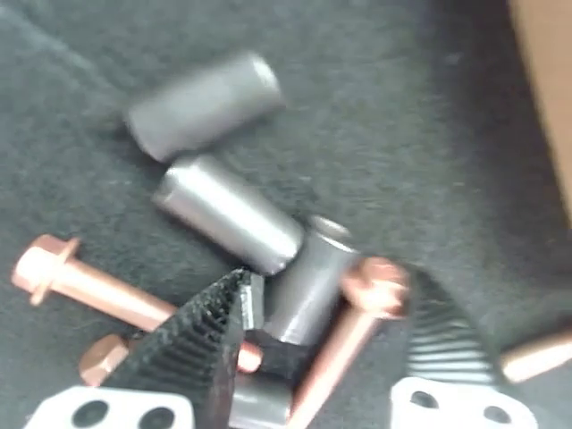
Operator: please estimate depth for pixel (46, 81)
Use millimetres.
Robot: 106
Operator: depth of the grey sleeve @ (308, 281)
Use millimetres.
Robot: 117
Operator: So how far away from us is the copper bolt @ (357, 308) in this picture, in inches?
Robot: 4.7
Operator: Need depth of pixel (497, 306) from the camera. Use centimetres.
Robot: 13.7
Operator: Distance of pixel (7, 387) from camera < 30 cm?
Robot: Yes.
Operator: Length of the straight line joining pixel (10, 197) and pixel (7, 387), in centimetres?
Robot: 8.0
